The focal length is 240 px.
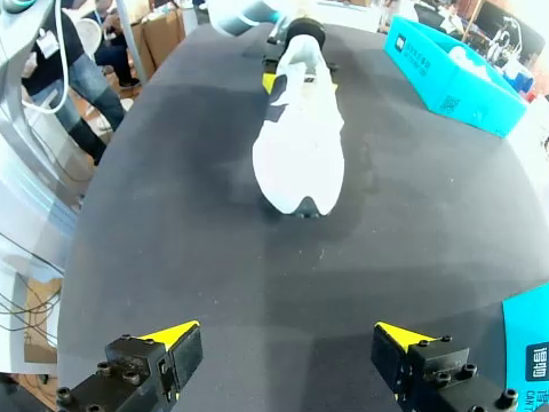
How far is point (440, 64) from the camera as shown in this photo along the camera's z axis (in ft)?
1.171

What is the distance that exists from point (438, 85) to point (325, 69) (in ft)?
0.950

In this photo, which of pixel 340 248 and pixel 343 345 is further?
pixel 340 248

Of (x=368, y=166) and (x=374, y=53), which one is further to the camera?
(x=374, y=53)

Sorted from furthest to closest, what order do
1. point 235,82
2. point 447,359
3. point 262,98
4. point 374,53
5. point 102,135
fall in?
point 102,135 > point 374,53 > point 235,82 > point 262,98 > point 447,359

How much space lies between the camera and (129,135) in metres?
0.372

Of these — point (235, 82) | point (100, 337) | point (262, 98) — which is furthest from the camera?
point (235, 82)

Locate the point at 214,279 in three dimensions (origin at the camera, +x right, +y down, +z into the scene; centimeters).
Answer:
(-6.6, 7.8, 24.5)

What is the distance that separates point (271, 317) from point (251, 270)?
55mm

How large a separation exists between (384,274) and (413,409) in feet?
0.695

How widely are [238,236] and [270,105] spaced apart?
16.7cm

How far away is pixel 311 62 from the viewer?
0.329m

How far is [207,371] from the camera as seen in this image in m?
0.194

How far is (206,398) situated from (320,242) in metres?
0.215

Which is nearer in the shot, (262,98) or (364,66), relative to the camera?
(262,98)

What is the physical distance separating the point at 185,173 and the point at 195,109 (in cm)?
15.4

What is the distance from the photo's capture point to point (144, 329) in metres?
0.213

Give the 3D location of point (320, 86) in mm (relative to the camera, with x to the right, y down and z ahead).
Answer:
(59, -163, 291)

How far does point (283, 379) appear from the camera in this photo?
0.627 feet

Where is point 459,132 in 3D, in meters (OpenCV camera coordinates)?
(0.403, -0.183, 0.402)

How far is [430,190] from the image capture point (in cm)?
31.2

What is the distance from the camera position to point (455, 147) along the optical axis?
373mm

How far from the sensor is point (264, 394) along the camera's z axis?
7.19 inches
